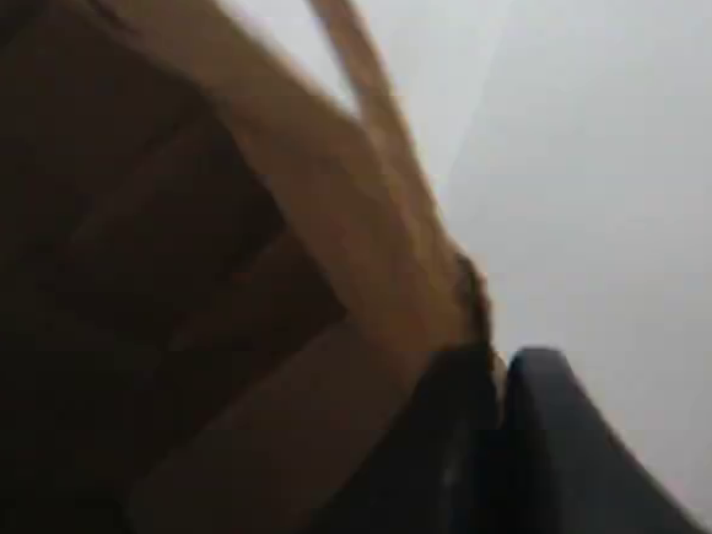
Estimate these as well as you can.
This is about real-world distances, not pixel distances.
Can you estimate how far point 521,235 is from point 572,5?

3.9 inches.

Find the distance between point 688,76 and point 567,200.

2.8 inches.

Roughly how far is point 578,19 from point 711,206 in the actual scene?

4.4 inches.

Along the viewing direction, how far away is point 532,26?

18.5 inches.

